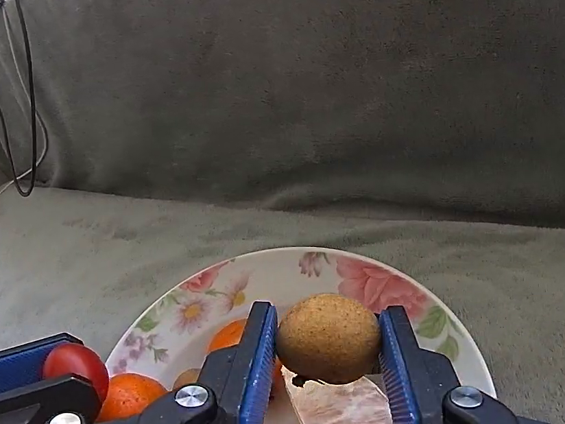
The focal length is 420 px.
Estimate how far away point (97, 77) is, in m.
0.257
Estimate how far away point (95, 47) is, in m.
0.236
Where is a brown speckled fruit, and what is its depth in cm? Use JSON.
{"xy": [329, 338], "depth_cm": 10.9}
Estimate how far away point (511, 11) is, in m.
0.153
